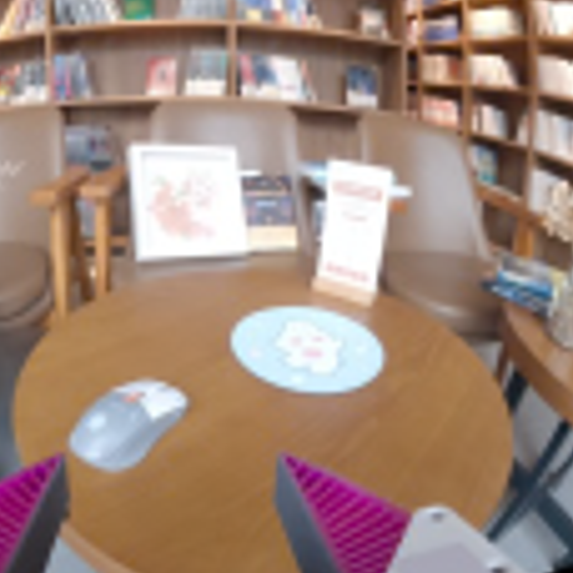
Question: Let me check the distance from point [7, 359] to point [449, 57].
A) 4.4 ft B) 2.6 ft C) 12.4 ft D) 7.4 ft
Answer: C)

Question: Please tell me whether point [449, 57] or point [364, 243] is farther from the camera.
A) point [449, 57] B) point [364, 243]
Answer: A)

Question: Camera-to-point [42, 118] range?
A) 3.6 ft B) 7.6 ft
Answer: A)

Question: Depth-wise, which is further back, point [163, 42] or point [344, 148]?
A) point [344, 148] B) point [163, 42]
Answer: A)

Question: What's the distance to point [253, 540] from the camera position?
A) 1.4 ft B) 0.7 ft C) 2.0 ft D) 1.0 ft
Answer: D)

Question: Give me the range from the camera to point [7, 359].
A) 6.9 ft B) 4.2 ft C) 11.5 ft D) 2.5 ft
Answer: B)

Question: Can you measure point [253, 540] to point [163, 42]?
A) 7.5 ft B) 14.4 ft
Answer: A)

